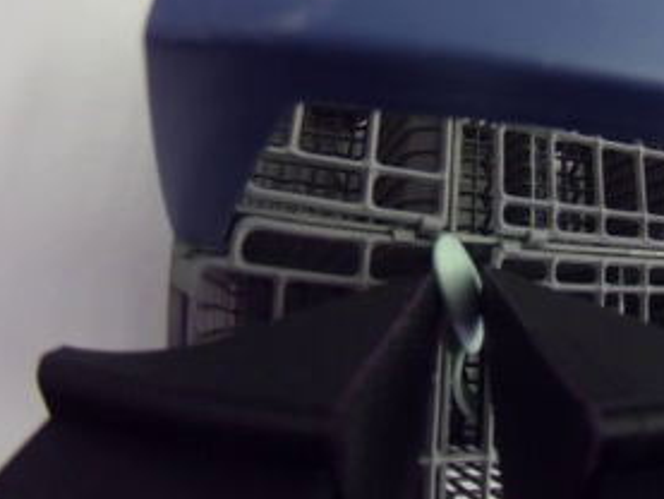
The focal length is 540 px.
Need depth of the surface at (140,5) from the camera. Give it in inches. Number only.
9.3
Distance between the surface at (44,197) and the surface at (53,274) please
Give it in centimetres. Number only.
3.3
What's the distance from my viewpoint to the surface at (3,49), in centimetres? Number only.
22.4
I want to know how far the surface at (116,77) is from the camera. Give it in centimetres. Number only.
23.1
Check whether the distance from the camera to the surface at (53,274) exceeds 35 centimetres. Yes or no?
no
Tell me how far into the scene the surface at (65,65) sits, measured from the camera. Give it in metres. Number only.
0.228
